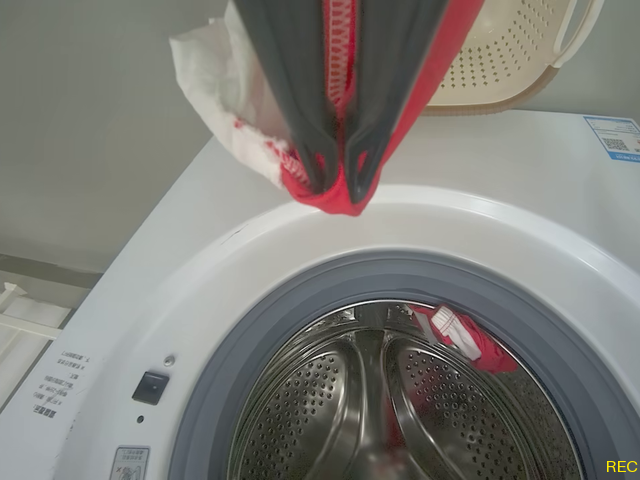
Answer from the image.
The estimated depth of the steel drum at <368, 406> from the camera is 58.5 cm.
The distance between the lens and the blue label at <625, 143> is 38.5 cm.
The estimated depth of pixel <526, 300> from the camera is 28.5 cm.
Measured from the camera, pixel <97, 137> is 75.1 cm away.
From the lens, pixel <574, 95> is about 44.7 cm away.
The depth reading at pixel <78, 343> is 28.3 cm.
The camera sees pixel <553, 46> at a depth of 30.5 cm.
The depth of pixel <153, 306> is 30.6 cm.
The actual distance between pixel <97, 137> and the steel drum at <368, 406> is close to 81.6 cm.
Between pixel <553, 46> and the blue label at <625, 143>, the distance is 19.5 cm.
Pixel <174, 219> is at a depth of 36.6 cm.
